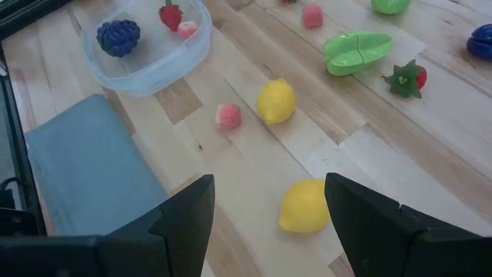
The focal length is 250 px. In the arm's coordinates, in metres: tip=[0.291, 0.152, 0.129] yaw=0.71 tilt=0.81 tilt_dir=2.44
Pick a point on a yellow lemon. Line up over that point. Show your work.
Yellow lemon: at (305, 204)
Spot straight below the gripper: (283, 219)
Error right in the image: about 0.020 m
Error up in the image: about 0.011 m
Image right, in the arm's axes = (cos(yaw), sin(yaw)) = (cos(0.71), sin(0.71)) = (0.758, 0.652)
Image up, in the arm's axes = (-sin(yaw), cos(yaw)) = (-0.652, 0.758)
Move = error right * image right + error up * image up = 0.020 * (0.758, 0.652) + 0.011 * (-0.652, 0.758) = (0.008, 0.021) m
Target = tip + move = (0.291, 0.152) + (0.008, 0.021) = (0.299, 0.173) m
Length of the move = sqrt(0.008^2 + 0.021^2) = 0.022 m
Lined up already (within 0.02 m)? 0.022 >= 0.02, so no
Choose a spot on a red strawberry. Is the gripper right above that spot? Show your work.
Red strawberry: at (171, 15)
Spot straight below the gripper: (283, 219)
Error right in the image: about -0.146 m
Error up in the image: about 0.292 m
Image right, in the arm's axes = (cos(yaw), sin(yaw)) = (cos(0.71), sin(0.71)) = (0.758, 0.652)
Image up, in the arm's axes = (-sin(yaw), cos(yaw)) = (-0.652, 0.758)
Move = error right * image right + error up * image up = -0.146 * (0.758, 0.652) + 0.292 * (-0.652, 0.758) = (-0.301, 0.126) m
Target = tip + move = (0.291, 0.152) + (-0.301, 0.126) = (-0.010, 0.278) m
Length of the move = sqrt((-0.301)^2 + 0.126^2) = 0.326 m
Lined up (within 0.02 m)? 0.326 >= 0.02, so no
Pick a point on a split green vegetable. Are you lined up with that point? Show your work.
Split green vegetable: at (356, 52)
Spot straight below the gripper: (283, 219)
Error right in the image: about 0.092 m
Error up in the image: about 0.174 m
Image right, in the arm's axes = (cos(yaw), sin(yaw)) = (cos(0.71), sin(0.71)) = (0.758, 0.652)
Image up, in the arm's axes = (-sin(yaw), cos(yaw)) = (-0.652, 0.758)
Move = error right * image right + error up * image up = 0.092 * (0.758, 0.652) + 0.174 * (-0.652, 0.758) = (-0.044, 0.192) m
Target = tip + move = (0.291, 0.152) + (-0.044, 0.192) = (0.247, 0.344) m
Length of the move = sqrt((-0.044)^2 + 0.192^2) = 0.197 m
Lined up (within 0.02 m)? 0.197 >= 0.02, so no
